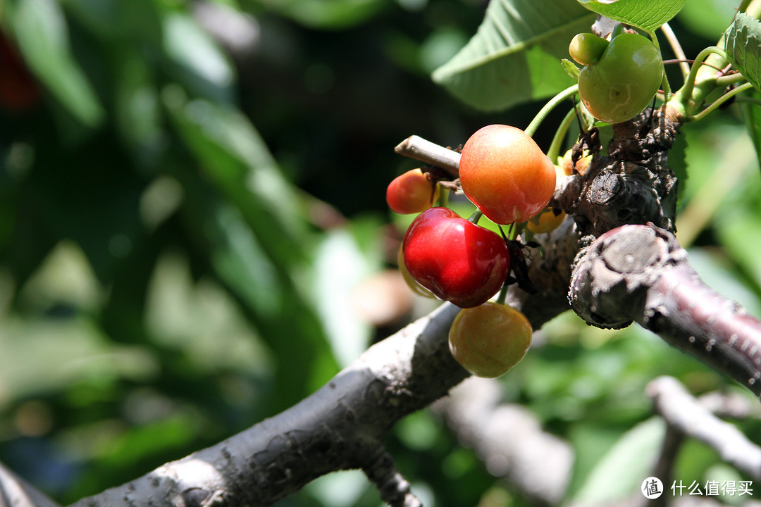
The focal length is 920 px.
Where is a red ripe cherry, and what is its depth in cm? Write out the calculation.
Location: (455, 257)
Edge pixels: (408, 229), (502, 286)
Span in the image = √((502 - 408)² + (286 - 229)²) = 110 px
Real span ≈ 2.3 cm
Depth = focal length · real span / span in the image = 920 · 2.3 / 110 = 19.2 cm
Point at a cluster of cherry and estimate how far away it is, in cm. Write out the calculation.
Location: (507, 201)
Edge pixels: (449, 346), (623, 30)
Span in the image = √((623 - 449)² + (346 - 30)²) = 361 px
Real span ≈ 7.4 cm
Depth = focal length · real span / span in the image = 920 · 7.4 / 361 = 18.9 cm
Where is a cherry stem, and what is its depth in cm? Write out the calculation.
Location: (664, 78)
Edge pixels: (653, 31), (667, 101)
Span in the image = √((667 - 653)² + (101 - 31)²) = 71 px
Real span ≈ 1.5 cm
Depth = focal length · real span / span in the image = 920 · 1.5 / 71 = 19.4 cm
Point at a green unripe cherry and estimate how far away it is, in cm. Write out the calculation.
Location: (621, 79)
Edge pixels: (592, 115), (652, 41)
Span in the image = √((652 - 592)² + (115 - 41)²) = 95 px
Real span ≈ 1.8 cm
Depth = focal length · real span / span in the image = 920 · 1.8 / 95 = 17.4 cm
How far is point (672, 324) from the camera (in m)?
0.16
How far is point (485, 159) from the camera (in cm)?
18.3
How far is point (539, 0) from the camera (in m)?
0.23
